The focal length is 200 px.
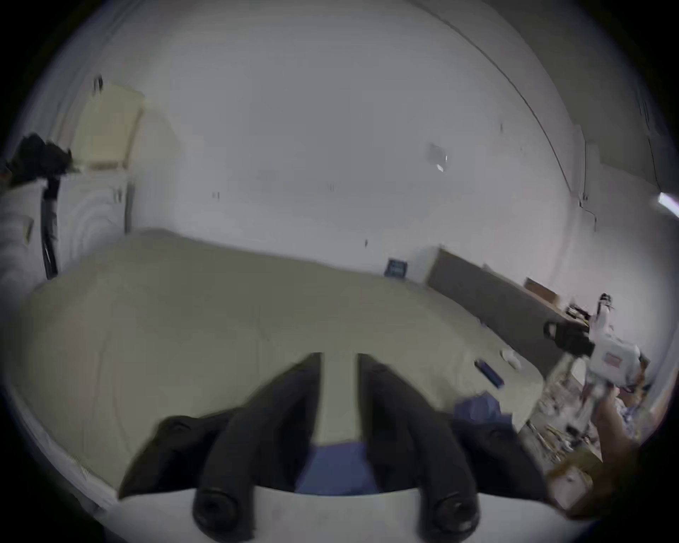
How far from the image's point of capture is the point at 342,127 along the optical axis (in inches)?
39.21

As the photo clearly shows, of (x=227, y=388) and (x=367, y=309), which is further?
(x=367, y=309)

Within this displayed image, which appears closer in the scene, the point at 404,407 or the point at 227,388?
the point at 404,407

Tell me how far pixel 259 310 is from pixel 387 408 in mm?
571

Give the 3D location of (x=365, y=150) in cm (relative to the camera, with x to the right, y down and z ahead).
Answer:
(15.5, -75.5, 108.7)

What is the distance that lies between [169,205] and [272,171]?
0.666 metres

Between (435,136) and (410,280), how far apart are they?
1.130 m

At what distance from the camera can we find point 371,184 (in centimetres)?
118.8

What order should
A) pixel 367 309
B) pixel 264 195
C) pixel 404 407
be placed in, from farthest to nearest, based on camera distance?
1. pixel 264 195
2. pixel 367 309
3. pixel 404 407

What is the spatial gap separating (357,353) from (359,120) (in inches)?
49.42

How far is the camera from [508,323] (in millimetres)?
786

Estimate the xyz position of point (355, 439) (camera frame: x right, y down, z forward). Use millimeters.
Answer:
(29, 312, 288)

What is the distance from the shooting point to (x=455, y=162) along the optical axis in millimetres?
1283

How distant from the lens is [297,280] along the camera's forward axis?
2.872ft

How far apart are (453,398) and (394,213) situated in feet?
3.808

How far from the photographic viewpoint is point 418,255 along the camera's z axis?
59.41 inches

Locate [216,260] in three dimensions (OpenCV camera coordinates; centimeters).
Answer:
(-54.9, -5.4, 78.2)

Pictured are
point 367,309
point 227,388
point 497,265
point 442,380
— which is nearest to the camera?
point 227,388

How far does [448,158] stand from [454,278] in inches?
36.63

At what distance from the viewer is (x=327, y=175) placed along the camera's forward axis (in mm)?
1093

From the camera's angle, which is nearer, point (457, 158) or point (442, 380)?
point (442, 380)

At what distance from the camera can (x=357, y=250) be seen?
4.386 ft

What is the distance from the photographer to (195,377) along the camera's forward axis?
0.285 metres
